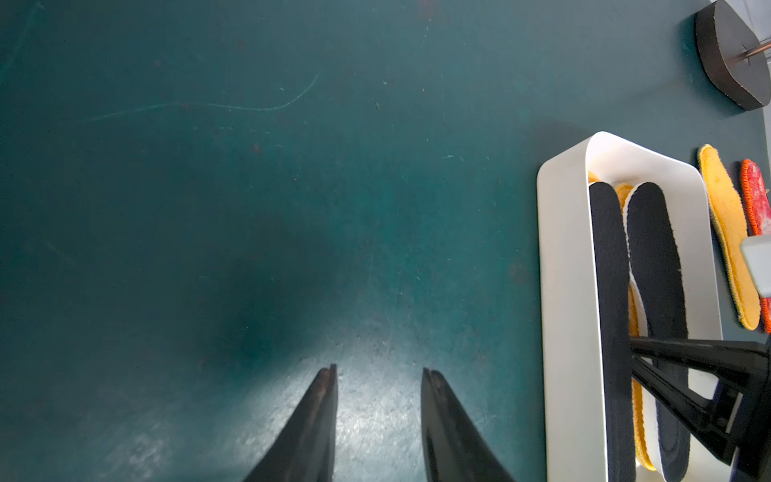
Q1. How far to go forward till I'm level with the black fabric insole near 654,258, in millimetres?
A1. ~128mm.

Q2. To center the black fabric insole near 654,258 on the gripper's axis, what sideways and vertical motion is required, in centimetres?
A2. 22.6cm right, 2.9cm down.

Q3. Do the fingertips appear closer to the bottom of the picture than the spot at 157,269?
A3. Yes.

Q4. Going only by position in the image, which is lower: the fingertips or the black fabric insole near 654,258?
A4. The fingertips.

